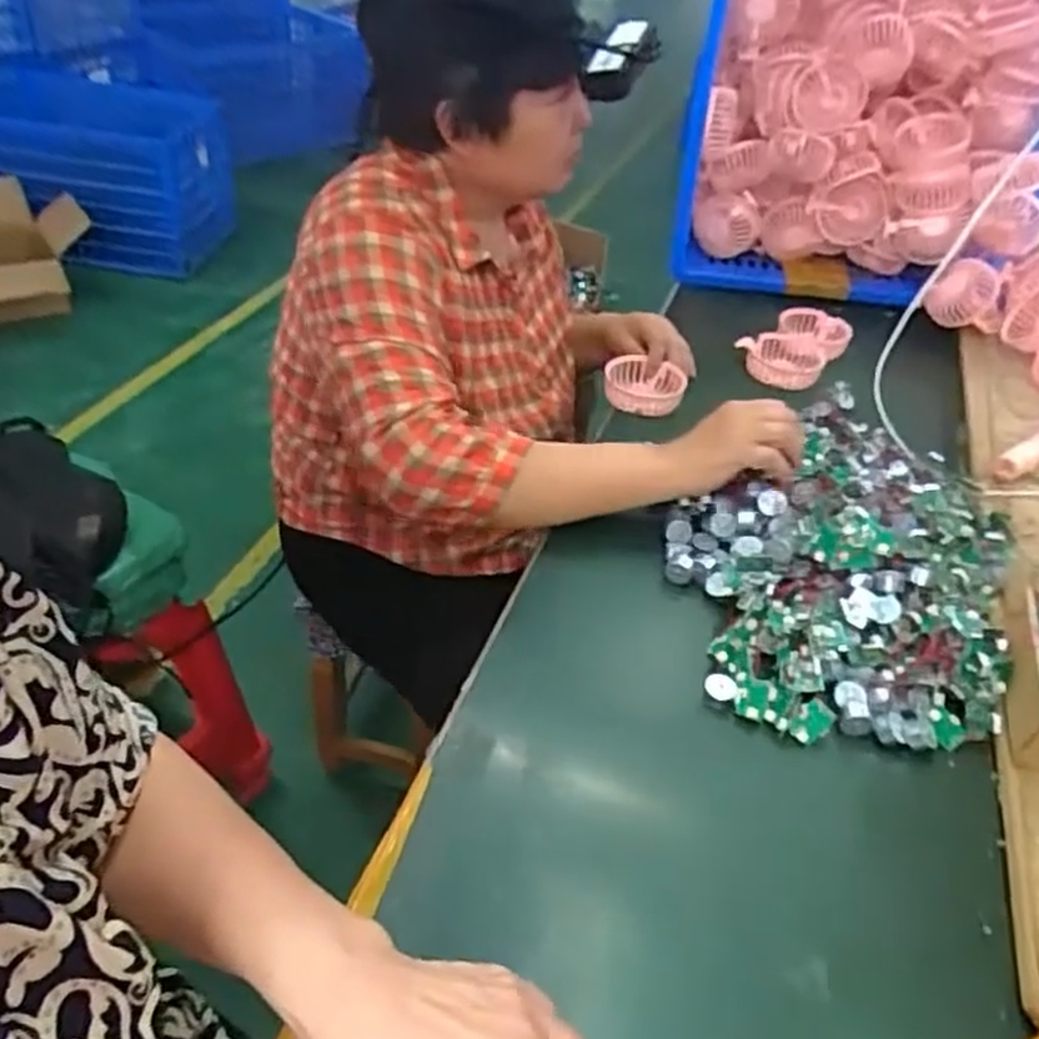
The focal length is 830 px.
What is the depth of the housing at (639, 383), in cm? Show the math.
Endpoints: (602, 384), (688, 384)
Physical span ≈ 9.6 cm
Apparent span = 688 - 602 = 86 px
Distance = focal length · physical span / apparent span = 830 · 9.6 / 86 = 92.7 cm
